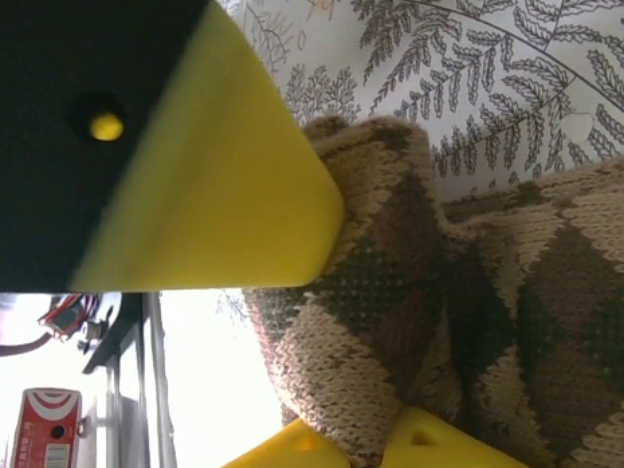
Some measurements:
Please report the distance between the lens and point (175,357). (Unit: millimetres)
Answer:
227 millimetres from the camera.
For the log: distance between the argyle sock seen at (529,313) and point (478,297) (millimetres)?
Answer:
Around 11 millimetres.
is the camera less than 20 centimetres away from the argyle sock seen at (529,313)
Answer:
yes
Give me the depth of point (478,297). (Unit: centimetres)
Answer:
Roughly 9.6 centimetres from the viewpoint.
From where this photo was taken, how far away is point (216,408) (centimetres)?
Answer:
That's 18.7 centimetres.
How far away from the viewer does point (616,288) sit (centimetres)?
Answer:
Its depth is about 7.6 centimetres.
